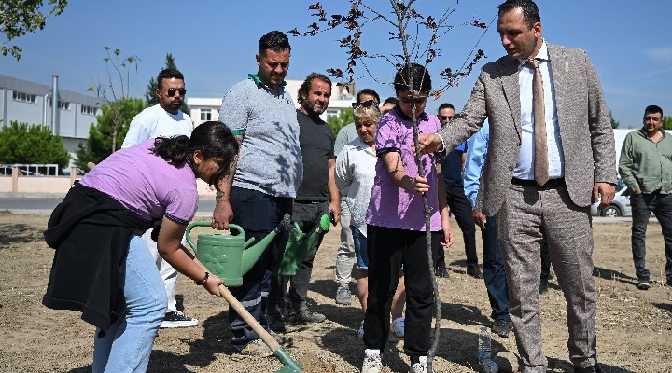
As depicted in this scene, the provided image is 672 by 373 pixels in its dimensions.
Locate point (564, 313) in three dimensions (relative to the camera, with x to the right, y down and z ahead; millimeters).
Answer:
(2122, 1185, 6430)

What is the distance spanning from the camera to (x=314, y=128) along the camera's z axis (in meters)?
5.98

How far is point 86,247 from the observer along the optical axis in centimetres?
327

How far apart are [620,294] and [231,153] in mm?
5650

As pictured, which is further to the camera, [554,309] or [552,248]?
[554,309]

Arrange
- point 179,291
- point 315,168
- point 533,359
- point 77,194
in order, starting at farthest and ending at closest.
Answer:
point 179,291 → point 315,168 → point 533,359 → point 77,194

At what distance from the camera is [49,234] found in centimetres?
329

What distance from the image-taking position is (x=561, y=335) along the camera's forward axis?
5555 mm

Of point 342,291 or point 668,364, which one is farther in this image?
point 342,291

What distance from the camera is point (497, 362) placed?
463cm

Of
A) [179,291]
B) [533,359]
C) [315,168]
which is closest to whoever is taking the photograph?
[533,359]

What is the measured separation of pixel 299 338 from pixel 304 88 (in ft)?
7.10

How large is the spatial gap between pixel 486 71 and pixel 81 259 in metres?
2.55

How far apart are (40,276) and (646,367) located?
21.3ft

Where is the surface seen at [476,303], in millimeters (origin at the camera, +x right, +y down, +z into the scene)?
(1416, 1181, 6969)

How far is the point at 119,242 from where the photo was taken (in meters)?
3.29

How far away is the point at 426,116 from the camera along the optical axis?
451 cm

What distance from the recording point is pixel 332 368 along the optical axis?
4.36m

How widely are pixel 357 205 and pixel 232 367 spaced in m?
1.93

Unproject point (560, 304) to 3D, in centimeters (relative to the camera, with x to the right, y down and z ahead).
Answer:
(224, 118, 689)

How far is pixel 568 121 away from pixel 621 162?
5152 millimetres

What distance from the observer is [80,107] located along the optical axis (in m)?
69.1

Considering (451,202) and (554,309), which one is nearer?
(554,309)
